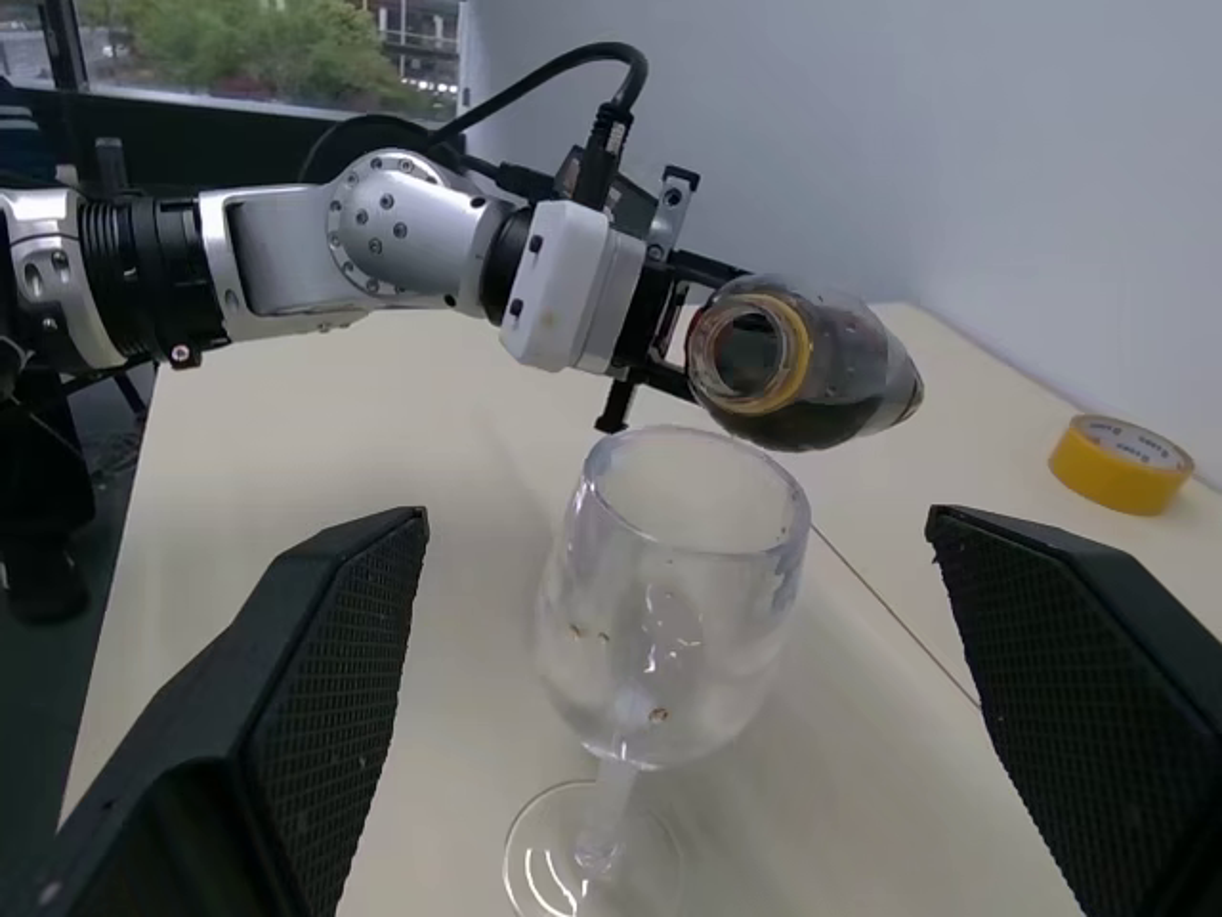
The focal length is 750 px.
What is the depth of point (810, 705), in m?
0.362
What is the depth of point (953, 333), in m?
0.856
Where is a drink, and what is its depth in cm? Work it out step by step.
Position in the image: (812, 421)
Edge pixels: (727, 428), (868, 423)
Size in the image = sqrt((868 - 727)^2 + (428 - 423)^2) = 141 px
True size: about 4.3 cm
Distance from the camera = focal length * true size / size in the image = 750 * 4.3 / 141 = 22.9 cm
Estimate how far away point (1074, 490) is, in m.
0.589
